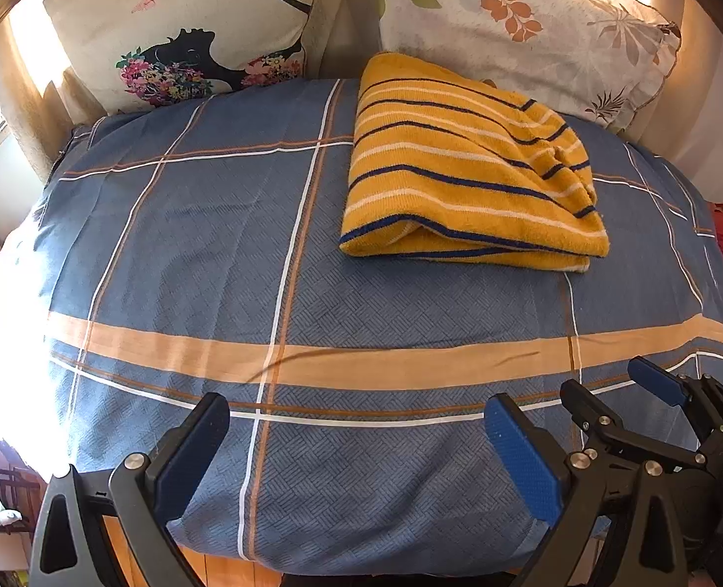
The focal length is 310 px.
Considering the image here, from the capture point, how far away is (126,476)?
51 mm

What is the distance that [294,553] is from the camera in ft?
0.413

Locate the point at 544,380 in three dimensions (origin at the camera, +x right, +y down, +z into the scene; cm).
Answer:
(12.7, 5.9, 17.6)

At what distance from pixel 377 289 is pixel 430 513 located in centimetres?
14.6

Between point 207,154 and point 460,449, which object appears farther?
point 207,154

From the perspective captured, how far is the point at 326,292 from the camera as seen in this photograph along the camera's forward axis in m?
0.200

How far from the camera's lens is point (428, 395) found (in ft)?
0.564

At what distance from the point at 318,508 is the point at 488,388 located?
0.415 ft

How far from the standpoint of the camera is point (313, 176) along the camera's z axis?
0.814ft

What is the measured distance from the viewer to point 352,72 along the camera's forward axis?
37.8 centimetres

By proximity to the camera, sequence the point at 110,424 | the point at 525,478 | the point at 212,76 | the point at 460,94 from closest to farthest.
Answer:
the point at 525,478
the point at 110,424
the point at 460,94
the point at 212,76

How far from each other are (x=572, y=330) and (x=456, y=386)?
11.0cm

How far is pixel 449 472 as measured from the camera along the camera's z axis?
5.88 inches

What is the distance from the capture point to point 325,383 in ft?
0.571

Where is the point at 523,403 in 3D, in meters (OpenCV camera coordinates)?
(0.107, 0.071, 0.169)

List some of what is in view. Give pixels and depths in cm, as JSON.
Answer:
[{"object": "blue checked bedsheet", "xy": [211, 250], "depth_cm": 21.6}]

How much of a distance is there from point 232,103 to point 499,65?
0.363 m

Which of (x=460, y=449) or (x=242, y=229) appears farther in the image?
(x=242, y=229)
